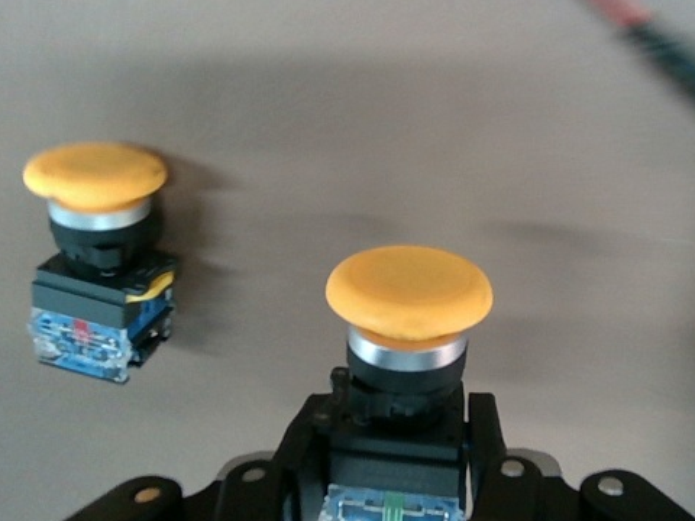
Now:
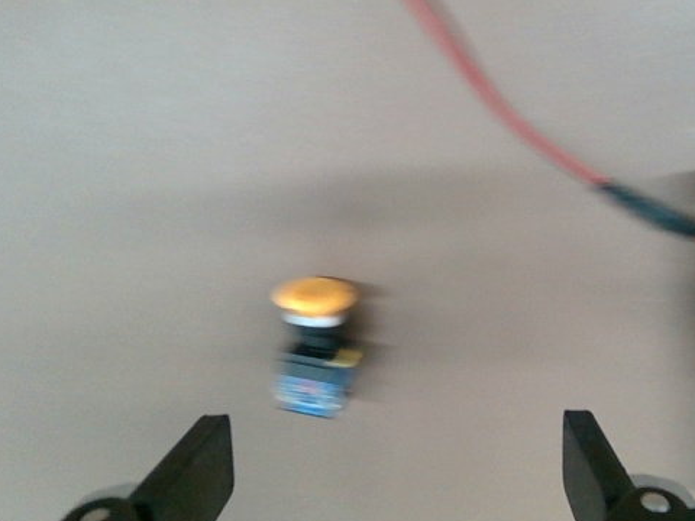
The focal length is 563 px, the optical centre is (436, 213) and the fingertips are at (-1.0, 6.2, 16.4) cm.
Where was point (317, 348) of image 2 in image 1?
[88, 265]
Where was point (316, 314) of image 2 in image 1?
[85, 207]
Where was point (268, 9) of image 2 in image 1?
out of view
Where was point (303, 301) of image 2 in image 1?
[65, 182]
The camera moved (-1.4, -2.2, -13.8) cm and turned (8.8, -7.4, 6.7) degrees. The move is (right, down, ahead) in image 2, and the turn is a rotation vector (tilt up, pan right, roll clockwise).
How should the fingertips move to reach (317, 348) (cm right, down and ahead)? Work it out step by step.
Same point in image 1: (88, 265)
Lens distortion: small
Without the rotation = (88, 265) rotated by (-8.8, 7.4, -6.7) degrees = (186, 383)
Parallax in x = 186 − 317 = -131 px
Pixels from centre = 186 − 436 = -250 px
Depth = (focal length × move right − pixels from centre × move ahead) ÷ parallax = (563 × (-1.4) − (-250) × (-13.8)) ÷ (-131) = (-788.2 − 3450) ÷ (-131) = -4238.2 ÷ (-131) = 32.4 cm
Right of the camera = (x − centre x) × depth ÷ focal length = (317 − 436) × 32.4 ÷ 563 = -6.8 cm
Down from the camera = (y − centre y) × depth ÷ focal length = (348 − 213) × 32.4 ÷ 563 = 7.8 cm
From the fingertips = (right, down, depth) − fingertips = (-6.8, 7.8, 32.4) − (-1.0, 6.2, 16.4) = (-5.8, 1.6, 16.0) cm
Between the fingers? no
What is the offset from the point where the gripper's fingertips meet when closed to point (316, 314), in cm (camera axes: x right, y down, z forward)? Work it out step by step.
Same point in image 1: (85, 207)
Lens distortion: small
Without the rotation = (85, 207) rotated by (-8.8, 7.4, -6.7) degrees = (181, 326)
Parallax in x = 181 − 316 = -135 px
Pixels from centre = 181 − 436 = -255 px
Depth = (focal length × move right − pixels from centre × move ahead) ÷ parallax = (563 × (-1.4) − (-255) × (-13.8)) ÷ (-135) = (-788.2 − 3519) ÷ (-135) = -4307.2 ÷ (-135) = 31.9 cm
Right of the camera = (x − centre x) × depth ÷ focal length = (316 − 436) × 31.9 ÷ 563 = -6.8 cm
Down from the camera = (y − centre y) × depth ÷ focal length = (314 − 213) × 31.9 ÷ 563 = 5.7 cm
From the fingertips = (right, down, depth) − fingertips = (-6.8, 5.7, 31.9) − (-1.0, 6.2, 16.4) = (-5.8, -0.5, 15.5) cm
Between the fingers? no
